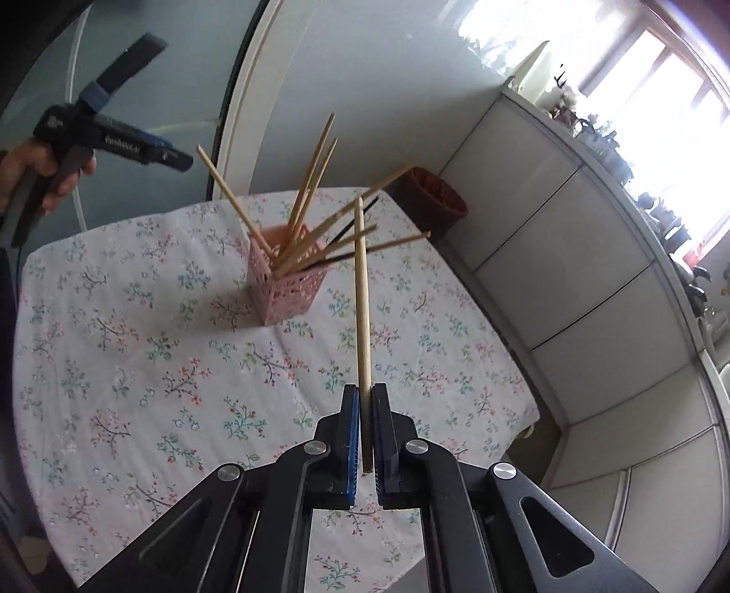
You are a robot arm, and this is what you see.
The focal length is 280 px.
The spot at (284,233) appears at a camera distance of 303 mm.
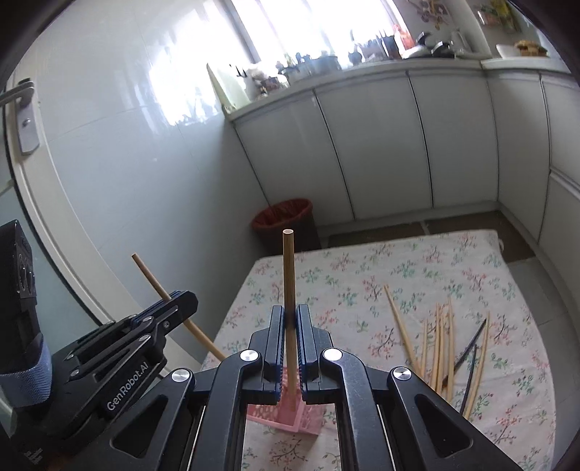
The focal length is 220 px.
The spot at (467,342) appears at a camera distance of 232 mm.
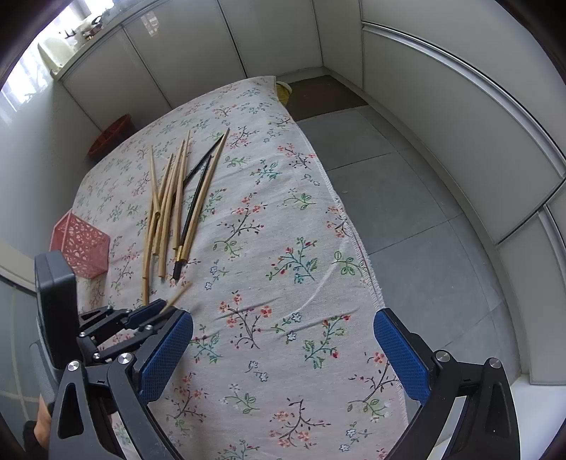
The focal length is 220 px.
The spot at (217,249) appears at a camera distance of 236 mm.
